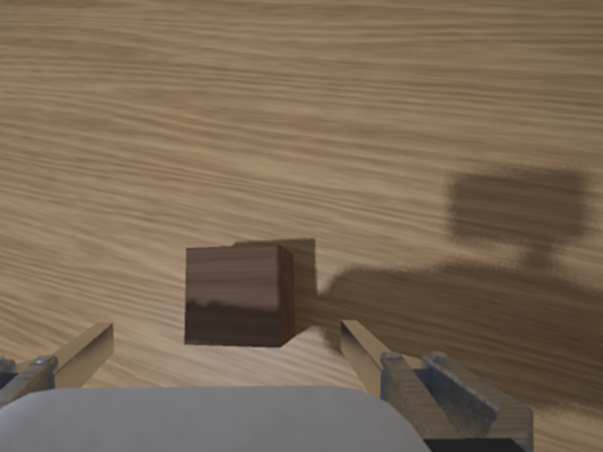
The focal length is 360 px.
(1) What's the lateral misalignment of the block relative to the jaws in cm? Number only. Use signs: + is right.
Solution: 0.4
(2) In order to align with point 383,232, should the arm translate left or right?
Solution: right
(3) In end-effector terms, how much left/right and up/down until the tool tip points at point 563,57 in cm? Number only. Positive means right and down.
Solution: 20.4, -15.0
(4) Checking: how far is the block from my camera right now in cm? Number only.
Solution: 19.6
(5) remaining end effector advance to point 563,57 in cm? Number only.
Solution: 7.0
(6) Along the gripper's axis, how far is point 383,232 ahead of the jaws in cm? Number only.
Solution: 7.4
